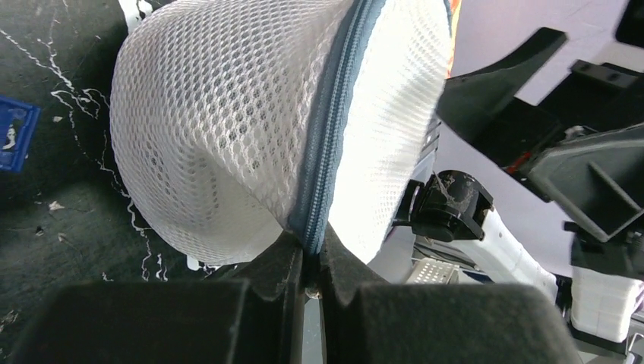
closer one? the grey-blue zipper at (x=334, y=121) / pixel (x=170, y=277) The grey-blue zipper at (x=334, y=121)
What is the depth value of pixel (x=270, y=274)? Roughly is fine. 83 mm
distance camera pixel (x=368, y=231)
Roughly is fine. 206 mm
